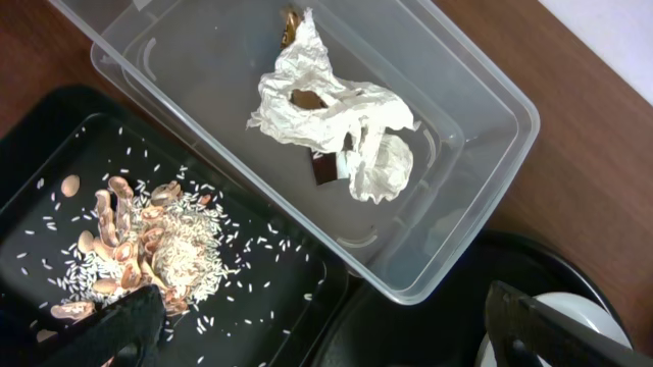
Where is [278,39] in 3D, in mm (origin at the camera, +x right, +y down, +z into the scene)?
(-48, -144, 327)

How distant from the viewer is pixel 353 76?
33.8 centimetres

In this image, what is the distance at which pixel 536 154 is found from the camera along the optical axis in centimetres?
38.2

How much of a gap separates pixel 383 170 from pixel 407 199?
4.8cm

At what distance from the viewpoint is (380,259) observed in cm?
30.7

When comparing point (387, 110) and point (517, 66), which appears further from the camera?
point (517, 66)

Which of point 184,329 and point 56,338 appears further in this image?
point 184,329

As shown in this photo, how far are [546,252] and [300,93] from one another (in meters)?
0.304

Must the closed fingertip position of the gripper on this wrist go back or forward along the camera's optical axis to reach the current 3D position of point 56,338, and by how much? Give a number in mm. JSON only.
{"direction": "back", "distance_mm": 32}

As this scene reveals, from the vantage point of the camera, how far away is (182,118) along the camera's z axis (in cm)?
20.4

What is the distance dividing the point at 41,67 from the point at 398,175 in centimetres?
32.3

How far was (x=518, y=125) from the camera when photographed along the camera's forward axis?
26.0cm

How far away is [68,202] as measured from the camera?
267 mm

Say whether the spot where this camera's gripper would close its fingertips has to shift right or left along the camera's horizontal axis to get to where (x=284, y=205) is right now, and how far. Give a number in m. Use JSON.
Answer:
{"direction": "left", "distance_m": 0.026}

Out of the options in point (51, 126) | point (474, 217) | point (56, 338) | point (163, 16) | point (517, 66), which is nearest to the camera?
point (56, 338)

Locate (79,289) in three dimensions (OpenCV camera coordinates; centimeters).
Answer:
(-19.7, 8.3, 26.0)

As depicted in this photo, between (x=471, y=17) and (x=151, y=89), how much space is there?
0.362 m

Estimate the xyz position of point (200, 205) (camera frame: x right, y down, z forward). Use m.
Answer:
(-0.110, 0.018, 0.289)

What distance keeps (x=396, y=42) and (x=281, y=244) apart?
0.702ft

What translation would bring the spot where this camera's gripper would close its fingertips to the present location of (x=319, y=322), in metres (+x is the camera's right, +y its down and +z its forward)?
(-0.005, 0.091, 0.203)

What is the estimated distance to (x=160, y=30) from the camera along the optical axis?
0.302 meters

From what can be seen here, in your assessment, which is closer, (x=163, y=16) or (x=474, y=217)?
(x=474, y=217)

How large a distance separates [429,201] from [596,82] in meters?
0.297

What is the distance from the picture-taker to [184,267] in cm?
27.3

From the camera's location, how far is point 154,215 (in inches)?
10.88

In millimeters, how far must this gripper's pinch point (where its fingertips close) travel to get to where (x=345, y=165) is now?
194

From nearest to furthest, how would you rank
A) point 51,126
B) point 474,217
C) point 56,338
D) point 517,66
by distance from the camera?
point 56,338, point 474,217, point 51,126, point 517,66
